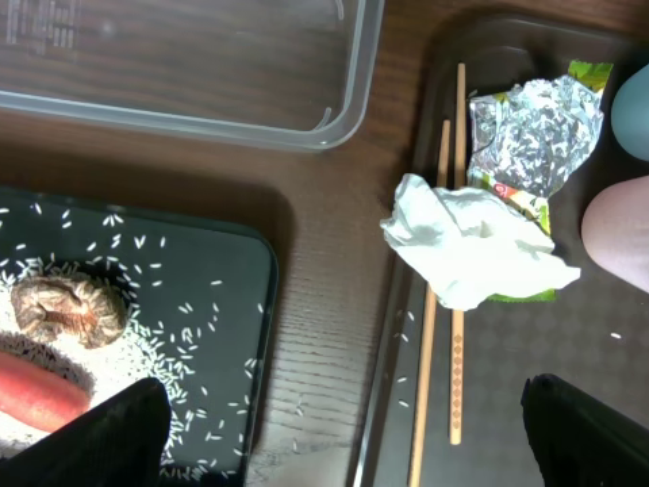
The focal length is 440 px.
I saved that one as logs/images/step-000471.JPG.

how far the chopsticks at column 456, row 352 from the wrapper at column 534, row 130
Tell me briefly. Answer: Roughly 5.6 inches.
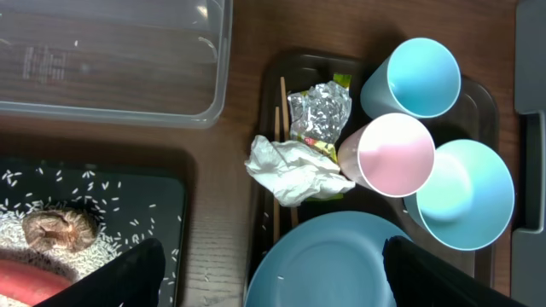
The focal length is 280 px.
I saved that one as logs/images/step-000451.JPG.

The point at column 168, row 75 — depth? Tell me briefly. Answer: The point at column 168, row 75 sits about 12.3 inches away.
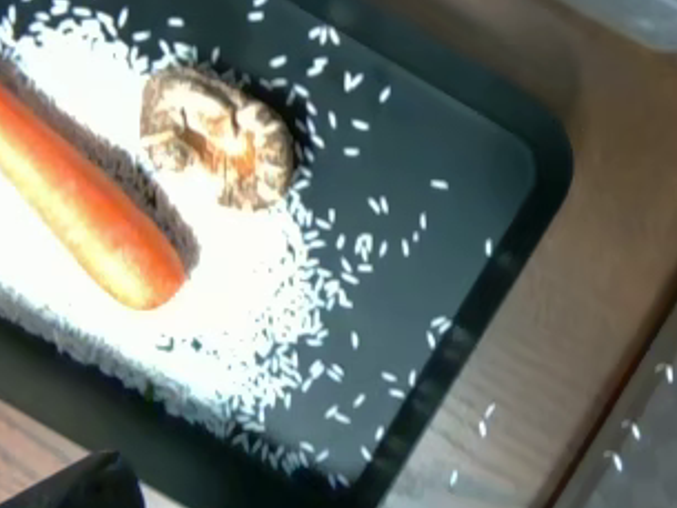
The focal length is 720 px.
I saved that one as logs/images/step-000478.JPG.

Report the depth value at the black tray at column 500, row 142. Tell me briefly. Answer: The camera is 11.0 inches from the black tray at column 500, row 142.
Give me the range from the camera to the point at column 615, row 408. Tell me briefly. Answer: Roughly 11.0 inches.
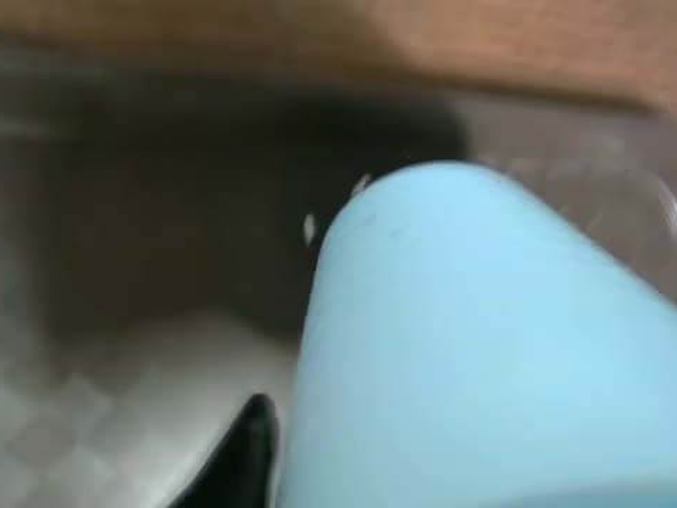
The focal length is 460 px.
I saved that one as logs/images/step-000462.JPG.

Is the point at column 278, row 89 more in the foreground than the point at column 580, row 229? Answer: Yep.
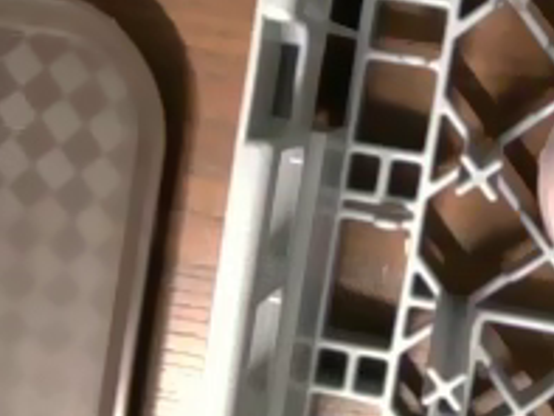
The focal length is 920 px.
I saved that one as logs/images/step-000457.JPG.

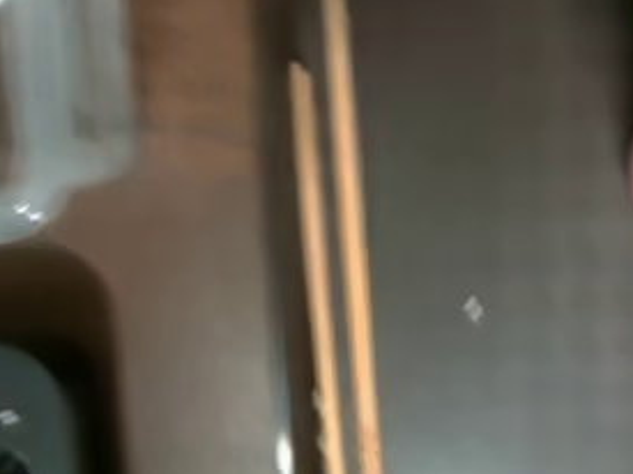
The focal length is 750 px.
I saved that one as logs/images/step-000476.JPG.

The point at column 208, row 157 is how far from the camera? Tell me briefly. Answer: Somewhere near 10.9 inches.
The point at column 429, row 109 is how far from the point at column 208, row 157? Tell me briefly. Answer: 3.3 inches
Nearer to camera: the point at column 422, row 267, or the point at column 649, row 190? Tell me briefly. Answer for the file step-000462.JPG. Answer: The point at column 422, row 267 is nearer the lens.
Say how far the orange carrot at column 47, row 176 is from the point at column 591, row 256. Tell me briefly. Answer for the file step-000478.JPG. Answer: It comes to 8.2 inches.
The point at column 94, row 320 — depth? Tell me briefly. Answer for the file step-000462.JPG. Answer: It's 4.3 inches away.
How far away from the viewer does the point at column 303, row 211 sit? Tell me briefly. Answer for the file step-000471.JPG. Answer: Roughly 11.0 inches from the viewpoint.
